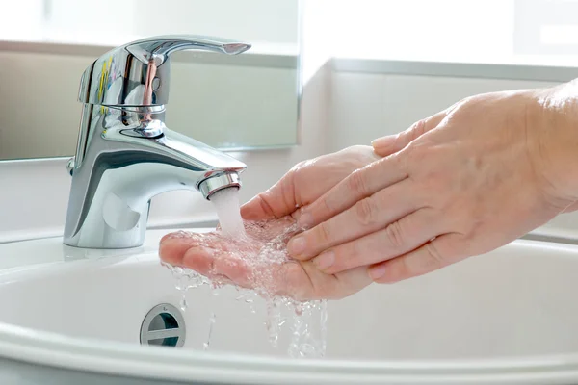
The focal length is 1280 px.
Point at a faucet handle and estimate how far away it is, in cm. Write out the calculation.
Pixel: (144, 69)
Endpoints: (78, 92), (249, 44)
Size in pixels = √((249 − 78)² + (92 − 44)²) = 178 px
Actual size ≈ 11.0 cm
Distance from the camera = focal length × actual size ÷ size in pixels = 1280 × 11.0 ÷ 178 = 79.1 cm
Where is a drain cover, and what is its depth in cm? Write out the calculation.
Pixel: (163, 326)
Endpoints: (141, 332), (184, 321)
Size in pixels = √((184 − 141)² + (332 − 321)²) = 44 px
Actual size ≈ 2.9 cm
Distance from the camera = focal length × actual size ÷ size in pixels = 1280 × 2.9 ÷ 44 = 84.4 cm
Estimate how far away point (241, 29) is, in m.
1.031
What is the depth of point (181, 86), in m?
0.989
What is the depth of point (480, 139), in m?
0.748
